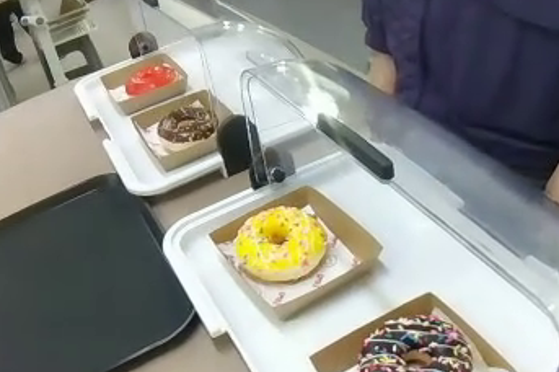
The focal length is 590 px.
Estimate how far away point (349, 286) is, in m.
0.574
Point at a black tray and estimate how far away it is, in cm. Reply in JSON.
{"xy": [72, 291], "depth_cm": 63.3}
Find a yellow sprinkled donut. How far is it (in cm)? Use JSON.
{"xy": [282, 243], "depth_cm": 60.1}
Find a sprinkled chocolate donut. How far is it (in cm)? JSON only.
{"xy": [416, 361], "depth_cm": 46.4}
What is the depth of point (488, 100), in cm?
67.0
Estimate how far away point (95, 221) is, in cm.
72.4
